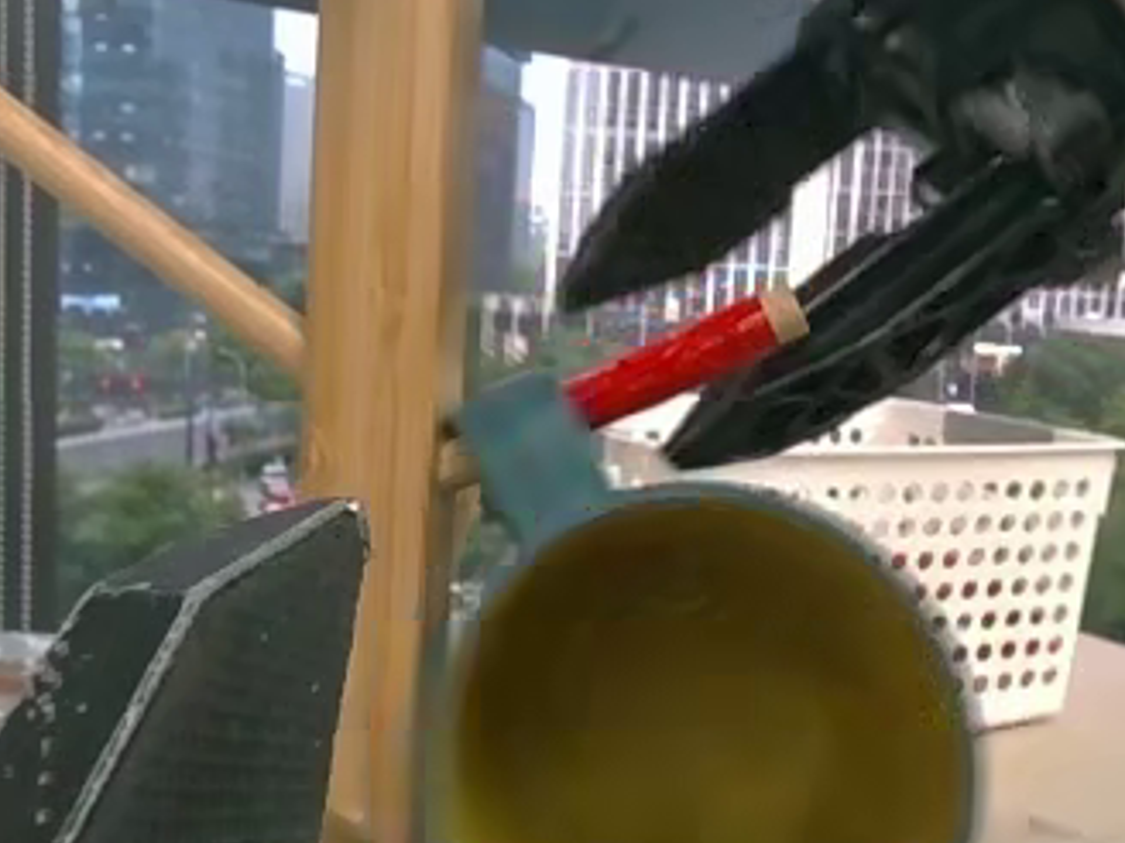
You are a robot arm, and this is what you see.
Any idea how wide the blue handle is? Answer: 1.9 centimeters.
What's the distance from my viewpoint to the blue handle? Answer: 20.9 centimeters.
